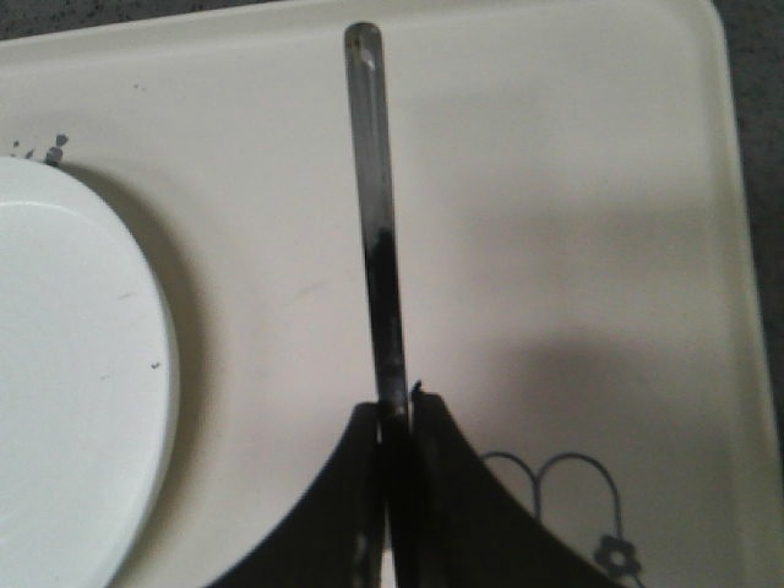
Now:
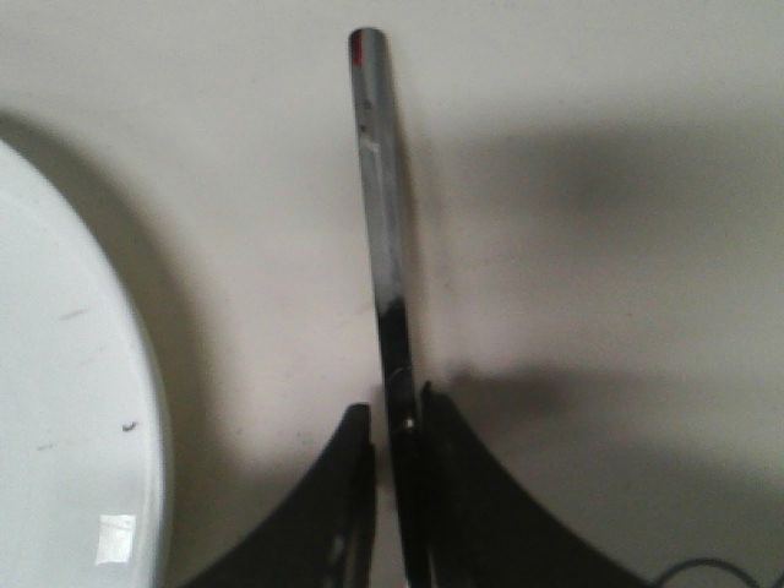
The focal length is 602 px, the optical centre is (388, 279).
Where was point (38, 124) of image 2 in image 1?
[111, 177]
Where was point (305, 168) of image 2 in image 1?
[272, 206]
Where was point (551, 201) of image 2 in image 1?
[421, 228]
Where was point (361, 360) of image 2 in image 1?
[299, 326]
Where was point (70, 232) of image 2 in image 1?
[126, 243]
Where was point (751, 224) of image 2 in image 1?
[541, 243]
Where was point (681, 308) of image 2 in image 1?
[495, 295]
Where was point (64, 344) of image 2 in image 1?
[119, 314]
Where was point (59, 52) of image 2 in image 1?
[126, 132]
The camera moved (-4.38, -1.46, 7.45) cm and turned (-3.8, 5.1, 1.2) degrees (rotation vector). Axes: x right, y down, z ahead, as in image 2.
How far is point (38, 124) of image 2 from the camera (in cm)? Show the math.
Same point in image 1: (111, 177)
Lens distortion: small
Corrected for the turn = (111, 177) rotated by (3.8, -5.1, -1.2) degrees = (36, 136)
Shift in y = 136 - 124 = 12 px
Pixels from centre = 136 - 279 = -143 px
Depth = (focal length * move down - pixels from centre * move ahead) / shift = (602 * (-1.46) - (-143) * 7.45) / 12 = (-878.92 - (-1065.35)) / 12 = 186.43 / 12 = 15.5 cm
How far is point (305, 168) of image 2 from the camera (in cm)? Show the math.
Same point in image 1: (272, 206)
Lens distortion: small
Corrected for the turn = (272, 206) rotated by (3.8, -5.1, -1.2) degrees = (212, 166)
Shift in x = 212 - 305 = -93 px
Pixels from centre = 212 - 388 = -176 px
Depth = (focal length * move right - pixels from centre * move ahead) / shift = (602 * (-4.38) - (-176) * 7.45) / (-93) = (-2636.76 - (-1311.2)) / (-93) = -1325.56 / (-93) = 14.3 cm
